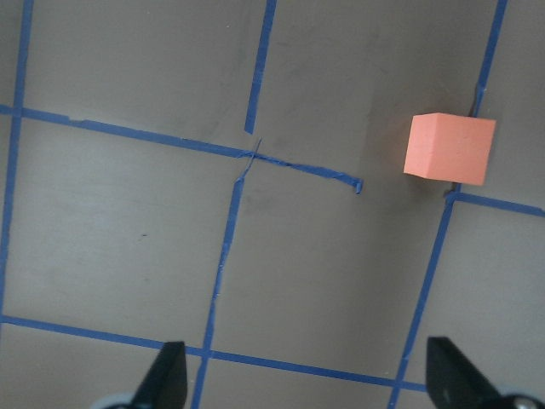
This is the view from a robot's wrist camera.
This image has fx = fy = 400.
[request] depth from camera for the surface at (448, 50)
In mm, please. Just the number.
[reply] 417
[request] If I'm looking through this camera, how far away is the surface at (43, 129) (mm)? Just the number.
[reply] 422
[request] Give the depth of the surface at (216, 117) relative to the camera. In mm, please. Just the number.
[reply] 424
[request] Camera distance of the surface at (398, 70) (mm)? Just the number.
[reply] 420
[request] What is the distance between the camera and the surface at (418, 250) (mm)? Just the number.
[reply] 456
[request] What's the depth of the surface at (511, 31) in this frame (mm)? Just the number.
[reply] 414
